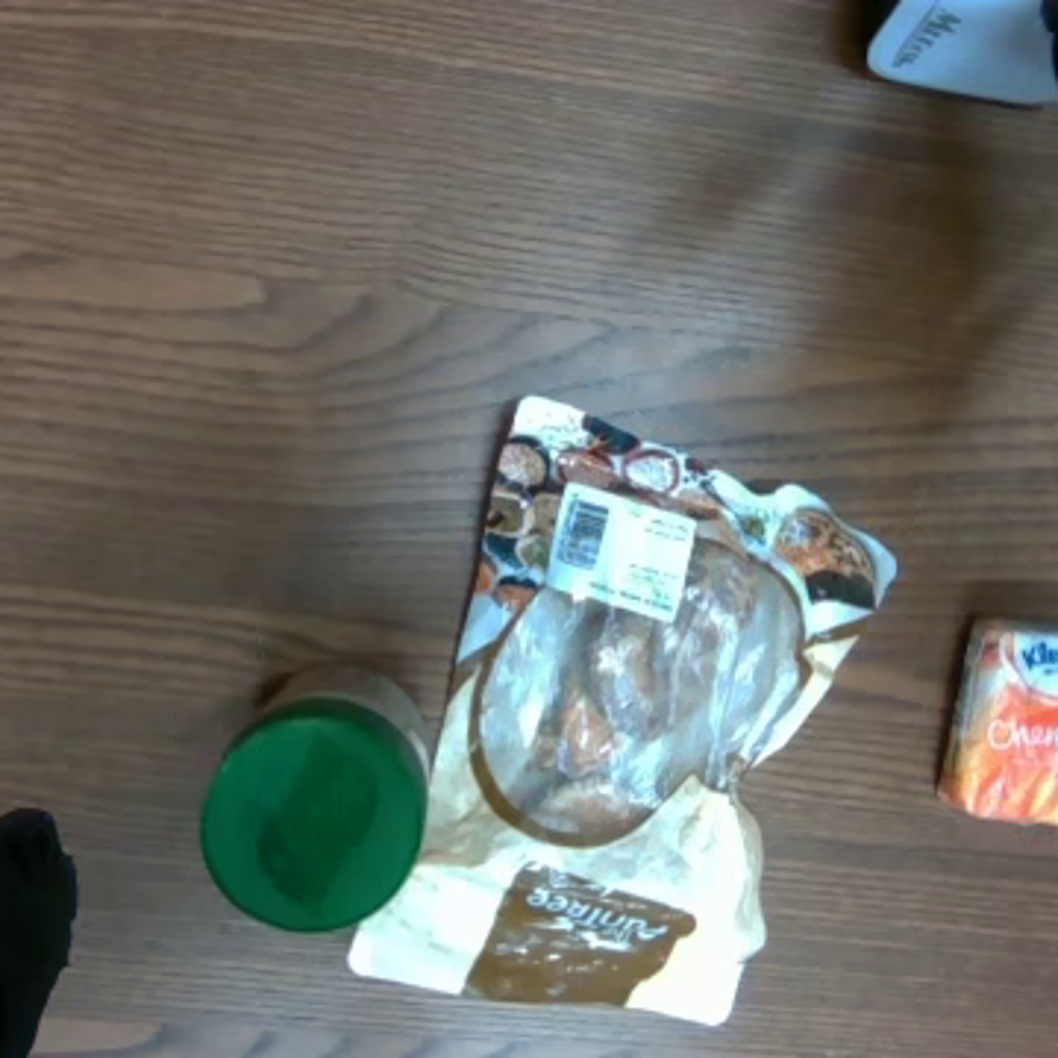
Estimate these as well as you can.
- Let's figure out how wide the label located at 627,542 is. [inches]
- Around 1.9 inches, I'd say.
